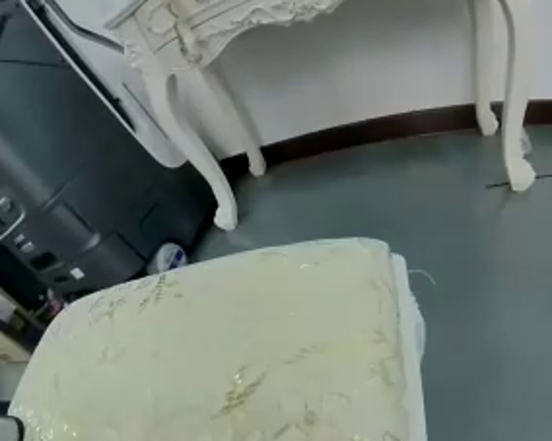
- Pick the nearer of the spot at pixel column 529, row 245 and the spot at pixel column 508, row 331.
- the spot at pixel column 508, row 331
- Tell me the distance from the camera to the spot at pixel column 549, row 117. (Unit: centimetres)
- 88.2 cm
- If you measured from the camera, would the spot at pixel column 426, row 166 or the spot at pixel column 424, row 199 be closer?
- the spot at pixel column 424, row 199
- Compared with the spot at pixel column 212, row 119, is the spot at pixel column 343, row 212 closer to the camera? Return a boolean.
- true
